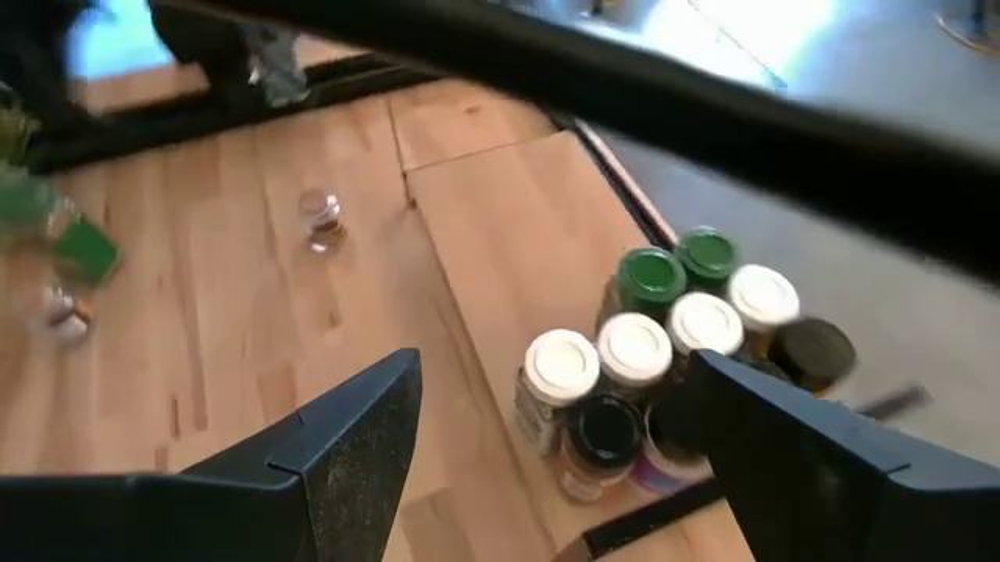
- If I nudge the gripper to the left, will it move toward the white lid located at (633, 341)?
= No.
- Does the gripper undershoot the green-lidded spice jar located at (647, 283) with its fingertips when it advances 9.5 cm in its pointing direction?
= Yes.
- right or left: which way should the green-lidded spice jar be moved, in this photo, to come into line with the gripper?
= left
- With a forward move of 9 cm, do the fingertips end up beyond where they'd be level with the white lid?
= No.
